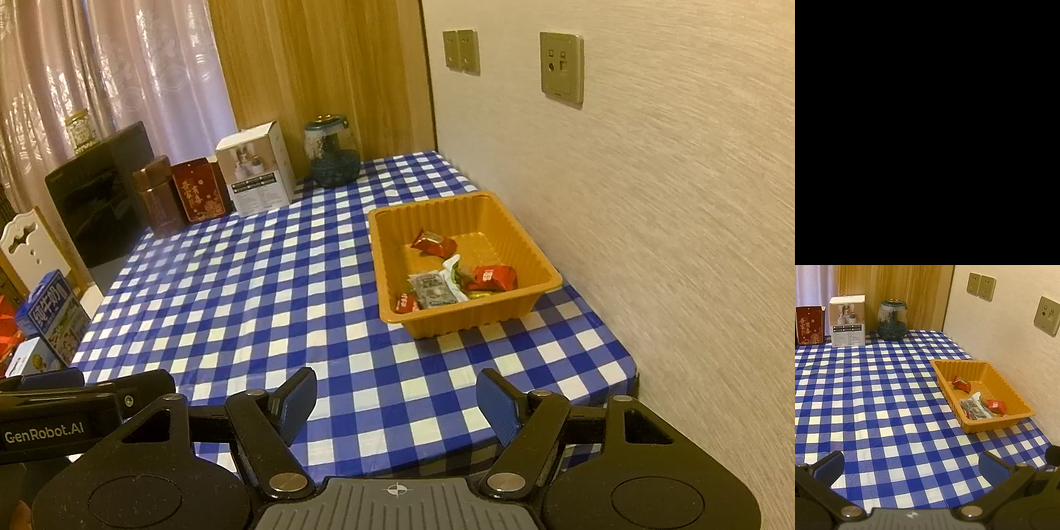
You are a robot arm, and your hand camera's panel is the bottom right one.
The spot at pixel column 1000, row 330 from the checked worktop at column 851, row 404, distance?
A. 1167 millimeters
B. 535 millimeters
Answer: B.
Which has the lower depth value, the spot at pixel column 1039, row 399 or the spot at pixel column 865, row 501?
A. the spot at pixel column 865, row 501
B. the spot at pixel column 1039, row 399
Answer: A.
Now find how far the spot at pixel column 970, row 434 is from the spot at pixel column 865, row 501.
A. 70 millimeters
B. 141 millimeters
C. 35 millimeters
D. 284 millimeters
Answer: D.
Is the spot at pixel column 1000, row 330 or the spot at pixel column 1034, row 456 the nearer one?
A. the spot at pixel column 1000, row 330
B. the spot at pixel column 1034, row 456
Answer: B.
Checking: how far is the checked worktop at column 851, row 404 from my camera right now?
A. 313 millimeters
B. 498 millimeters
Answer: B.
